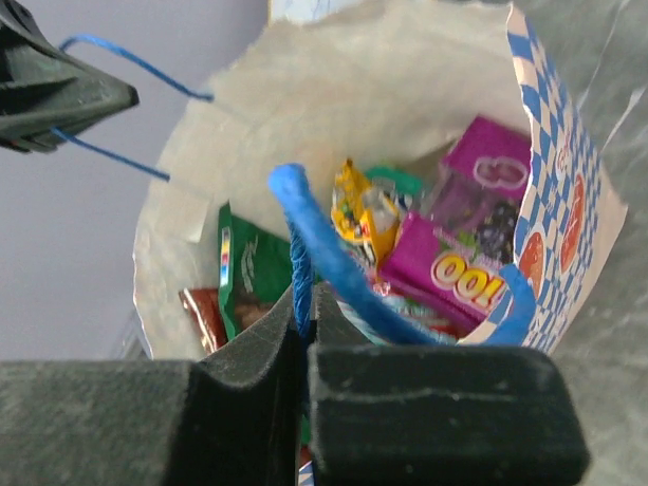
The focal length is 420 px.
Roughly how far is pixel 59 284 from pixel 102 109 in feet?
1.772

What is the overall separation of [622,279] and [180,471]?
0.400 meters

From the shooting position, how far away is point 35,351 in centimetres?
72.1

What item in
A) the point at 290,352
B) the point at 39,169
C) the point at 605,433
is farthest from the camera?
the point at 39,169

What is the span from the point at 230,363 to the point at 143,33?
0.639m

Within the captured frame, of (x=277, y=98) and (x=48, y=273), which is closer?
(x=277, y=98)

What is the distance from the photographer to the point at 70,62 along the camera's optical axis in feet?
0.857

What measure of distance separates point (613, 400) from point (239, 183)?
0.349 m

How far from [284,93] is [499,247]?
0.671 feet

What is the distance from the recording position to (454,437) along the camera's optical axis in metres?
0.030

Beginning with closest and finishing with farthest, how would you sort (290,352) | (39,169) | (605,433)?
(290,352) < (605,433) < (39,169)

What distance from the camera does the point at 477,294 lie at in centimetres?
29.9

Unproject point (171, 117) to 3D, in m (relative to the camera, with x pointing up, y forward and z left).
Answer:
(0.201, 0.663, 0.244)

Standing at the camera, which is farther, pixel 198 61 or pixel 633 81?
pixel 198 61

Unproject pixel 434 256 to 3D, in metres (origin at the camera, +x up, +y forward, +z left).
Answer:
(-0.010, 0.319, -0.085)

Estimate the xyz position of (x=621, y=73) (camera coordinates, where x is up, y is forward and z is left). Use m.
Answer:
(0.154, 0.368, -0.269)

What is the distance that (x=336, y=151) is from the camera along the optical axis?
0.374m

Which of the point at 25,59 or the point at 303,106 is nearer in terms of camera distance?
the point at 25,59

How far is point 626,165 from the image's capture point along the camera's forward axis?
35.1cm

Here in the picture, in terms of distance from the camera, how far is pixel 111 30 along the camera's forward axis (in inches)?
21.77

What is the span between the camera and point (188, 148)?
0.326m

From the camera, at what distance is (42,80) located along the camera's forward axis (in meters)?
0.260

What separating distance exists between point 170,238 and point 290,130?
13.3 cm
